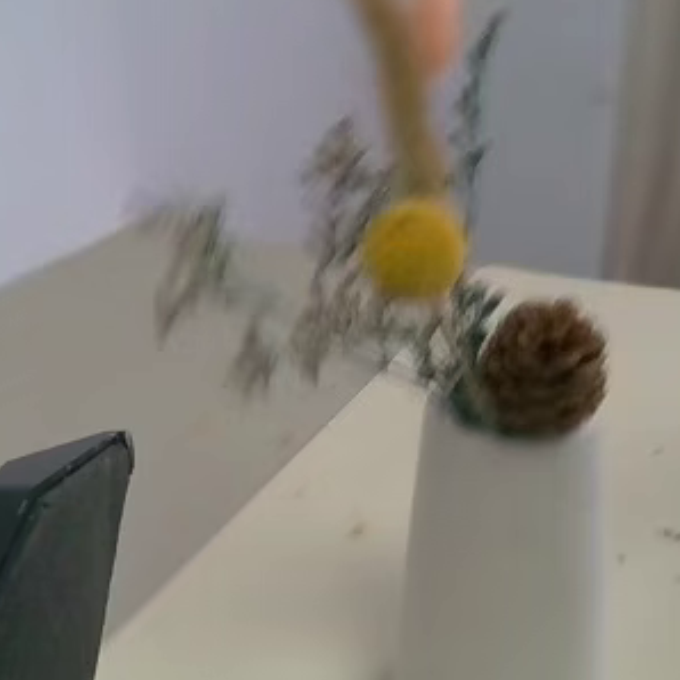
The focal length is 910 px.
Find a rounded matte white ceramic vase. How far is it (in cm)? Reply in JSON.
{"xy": [500, 651], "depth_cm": 29.9}
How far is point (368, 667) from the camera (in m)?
0.375
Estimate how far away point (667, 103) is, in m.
1.247
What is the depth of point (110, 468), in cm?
9.7
